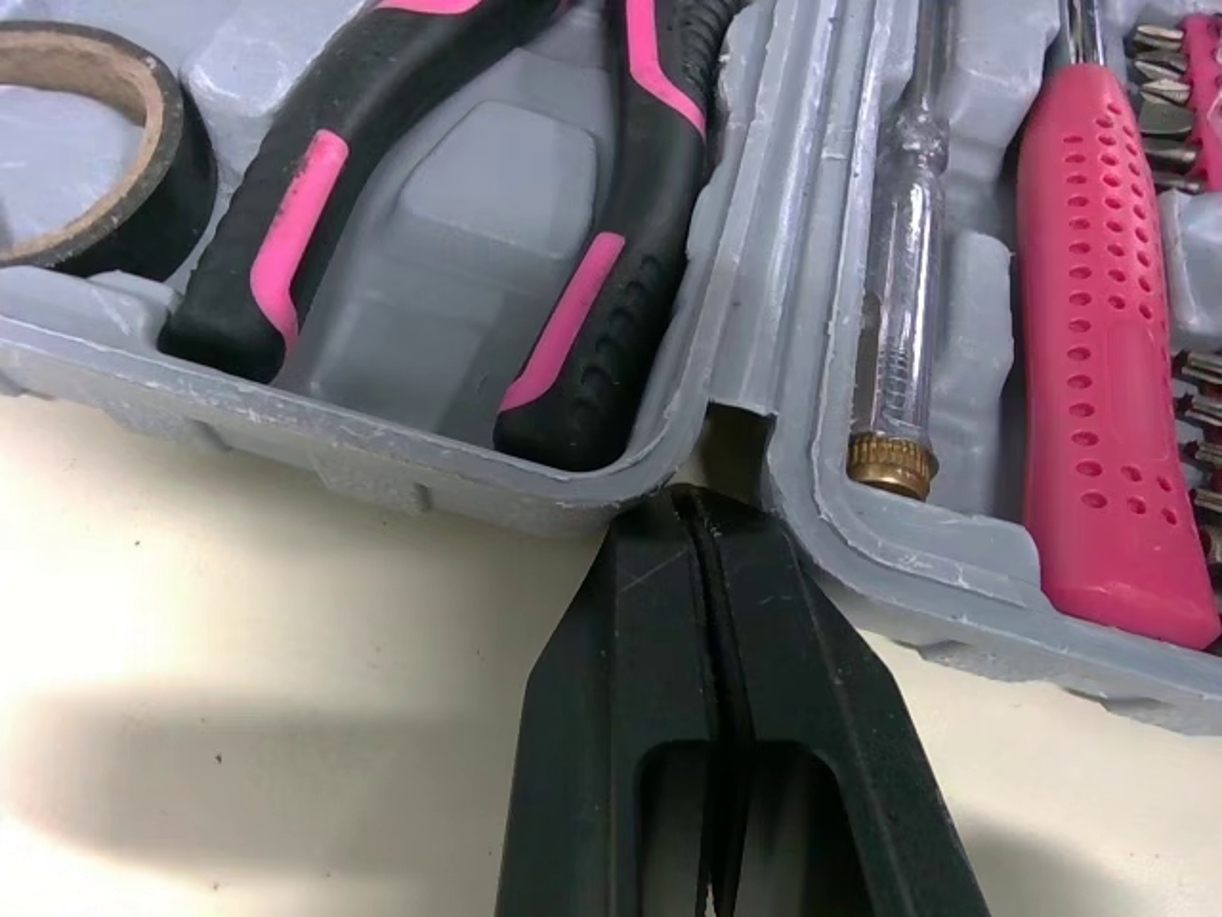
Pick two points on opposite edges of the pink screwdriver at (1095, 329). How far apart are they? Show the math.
Actual span ≈ 2.1 cm
Edges: (1022, 341), (1169, 319)
Span in the image = √((1169 − 1022)² + (341 − 319)²) = 149 px
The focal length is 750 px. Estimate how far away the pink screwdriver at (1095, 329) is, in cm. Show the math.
Distance from the camera = focal length × actual span ÷ span in the image = 750 × 2.1 ÷ 149 = 10.6 cm
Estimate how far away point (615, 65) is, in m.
0.118
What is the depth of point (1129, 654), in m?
0.080
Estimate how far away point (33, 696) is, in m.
0.082
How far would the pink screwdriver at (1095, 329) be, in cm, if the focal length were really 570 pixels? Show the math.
Distance from the camera = focal length × actual span ÷ span in the image = 570 × 2.1 ÷ 149 = 8.0 cm
